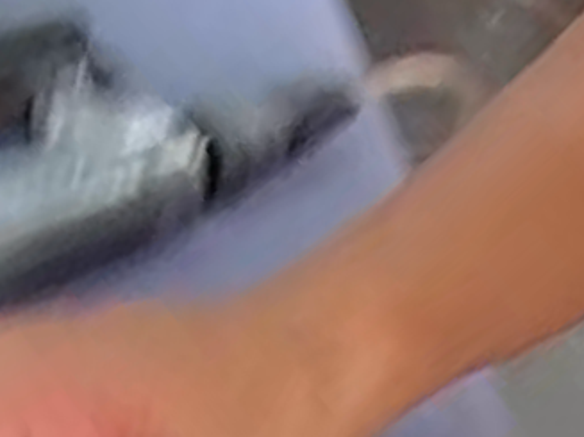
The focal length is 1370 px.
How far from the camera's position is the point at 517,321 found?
309mm

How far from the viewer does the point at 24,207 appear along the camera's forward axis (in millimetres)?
379

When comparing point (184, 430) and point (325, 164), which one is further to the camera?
point (325, 164)

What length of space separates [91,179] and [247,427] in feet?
0.504

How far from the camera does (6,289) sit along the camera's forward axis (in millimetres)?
371

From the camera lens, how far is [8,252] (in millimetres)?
373

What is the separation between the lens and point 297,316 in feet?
0.923

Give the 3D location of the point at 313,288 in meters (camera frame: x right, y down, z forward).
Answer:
(0.004, 0.015, 0.291)

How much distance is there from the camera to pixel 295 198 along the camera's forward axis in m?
0.454

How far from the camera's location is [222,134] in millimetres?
429

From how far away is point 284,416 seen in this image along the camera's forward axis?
0.263 meters

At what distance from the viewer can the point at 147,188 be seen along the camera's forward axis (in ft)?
1.325

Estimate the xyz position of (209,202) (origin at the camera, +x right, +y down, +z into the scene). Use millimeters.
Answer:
(-25, -5, 421)

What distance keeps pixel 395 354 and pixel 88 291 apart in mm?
132

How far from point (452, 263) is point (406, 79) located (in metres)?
0.229

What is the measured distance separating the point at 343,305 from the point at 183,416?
48mm

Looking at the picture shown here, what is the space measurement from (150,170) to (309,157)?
0.229ft

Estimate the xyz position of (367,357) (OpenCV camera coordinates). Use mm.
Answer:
(15, 29, 283)

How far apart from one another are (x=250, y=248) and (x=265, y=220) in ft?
0.035
